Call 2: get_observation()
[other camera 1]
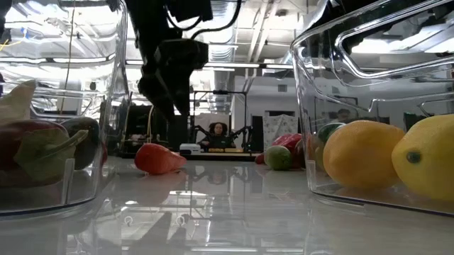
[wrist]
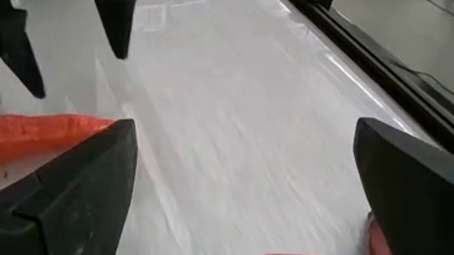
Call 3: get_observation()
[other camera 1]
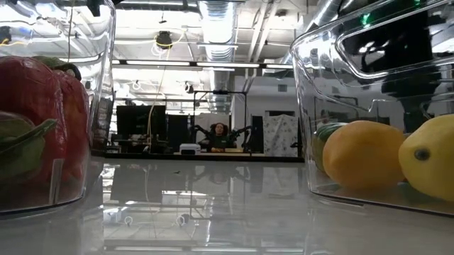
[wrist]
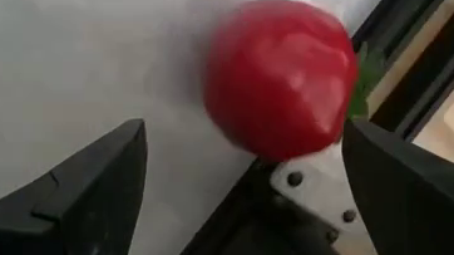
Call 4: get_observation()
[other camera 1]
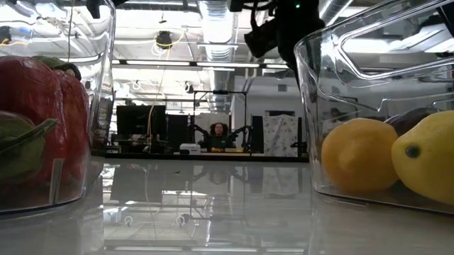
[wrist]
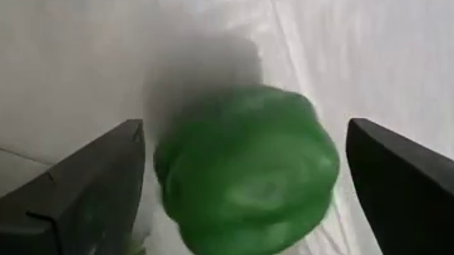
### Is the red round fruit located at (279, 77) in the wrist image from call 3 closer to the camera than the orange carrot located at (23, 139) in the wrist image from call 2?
yes

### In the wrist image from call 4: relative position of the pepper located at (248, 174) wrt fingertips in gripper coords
0.2 inches to the right, then 1.5 inches down, then 1.5 inches forward

